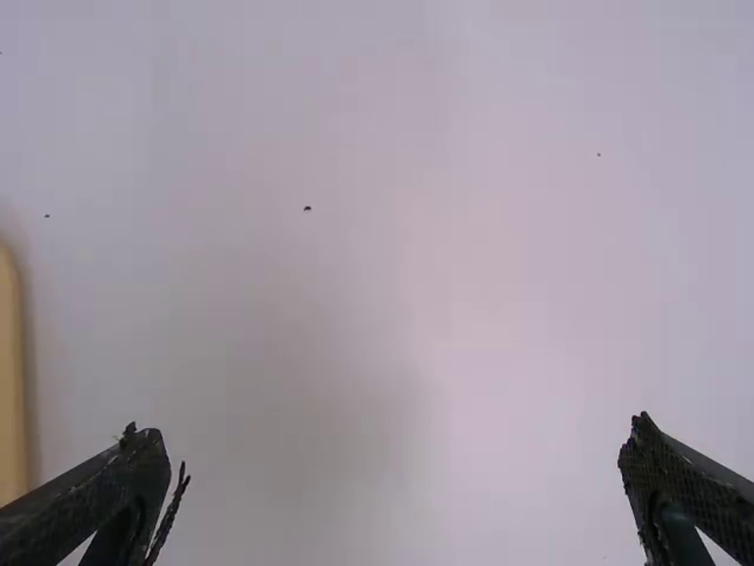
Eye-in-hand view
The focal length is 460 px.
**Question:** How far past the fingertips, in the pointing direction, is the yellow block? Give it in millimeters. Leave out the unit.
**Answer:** 71

